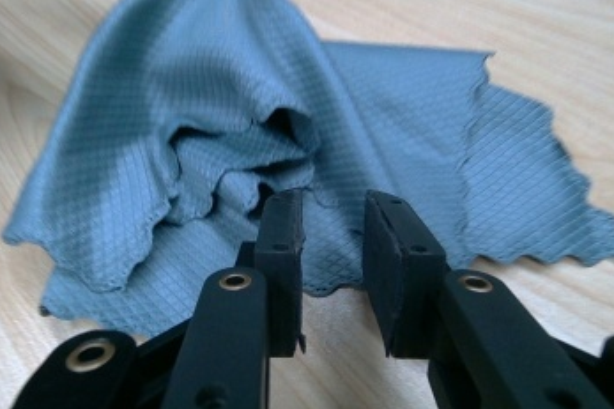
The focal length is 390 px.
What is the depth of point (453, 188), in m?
0.116
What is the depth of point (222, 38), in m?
0.121
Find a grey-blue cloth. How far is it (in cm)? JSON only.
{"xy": [225, 108], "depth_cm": 12.7}
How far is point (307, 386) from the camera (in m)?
0.100
